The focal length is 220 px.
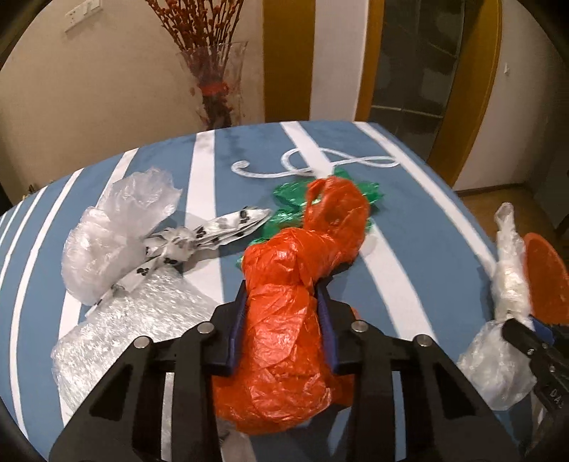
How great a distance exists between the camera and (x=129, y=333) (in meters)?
0.084

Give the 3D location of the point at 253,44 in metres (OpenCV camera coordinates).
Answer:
(-0.092, -0.570, 0.483)

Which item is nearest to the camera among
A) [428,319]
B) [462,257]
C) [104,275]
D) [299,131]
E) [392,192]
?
[104,275]

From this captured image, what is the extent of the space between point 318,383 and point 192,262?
0.121 m

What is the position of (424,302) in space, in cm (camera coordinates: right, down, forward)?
(10.4, 5.3, 13.2)

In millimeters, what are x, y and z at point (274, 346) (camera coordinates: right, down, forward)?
(-4, 45, 78)

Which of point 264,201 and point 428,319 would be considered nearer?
point 428,319

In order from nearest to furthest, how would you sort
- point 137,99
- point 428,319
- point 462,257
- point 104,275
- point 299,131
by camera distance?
point 104,275 < point 428,319 < point 462,257 < point 299,131 < point 137,99

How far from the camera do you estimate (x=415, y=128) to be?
119.3 centimetres

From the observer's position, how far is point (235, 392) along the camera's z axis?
0.217ft

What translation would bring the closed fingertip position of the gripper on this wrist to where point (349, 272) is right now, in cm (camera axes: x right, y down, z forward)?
(4.7, -0.5, 2.0)

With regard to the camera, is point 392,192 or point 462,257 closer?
point 462,257

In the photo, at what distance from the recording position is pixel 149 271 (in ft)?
0.382

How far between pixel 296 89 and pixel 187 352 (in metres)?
0.771

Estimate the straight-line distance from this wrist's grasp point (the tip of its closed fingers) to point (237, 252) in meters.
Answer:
0.049

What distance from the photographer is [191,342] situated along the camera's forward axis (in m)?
0.066

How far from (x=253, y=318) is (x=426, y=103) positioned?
1.611m

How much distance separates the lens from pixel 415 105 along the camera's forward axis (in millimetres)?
1048

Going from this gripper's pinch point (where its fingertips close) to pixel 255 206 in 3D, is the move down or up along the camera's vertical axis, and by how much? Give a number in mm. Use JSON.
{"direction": "up", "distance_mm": 56}

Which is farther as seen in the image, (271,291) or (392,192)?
(392,192)

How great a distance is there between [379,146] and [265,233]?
0.779 ft

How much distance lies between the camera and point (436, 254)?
0.525 ft

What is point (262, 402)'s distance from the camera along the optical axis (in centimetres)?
6.1

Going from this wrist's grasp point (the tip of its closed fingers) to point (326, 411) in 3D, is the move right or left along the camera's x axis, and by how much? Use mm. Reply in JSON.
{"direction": "right", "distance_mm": 23}

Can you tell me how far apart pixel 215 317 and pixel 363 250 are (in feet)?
0.401

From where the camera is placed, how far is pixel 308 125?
1.041ft

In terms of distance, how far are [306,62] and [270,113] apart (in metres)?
0.225
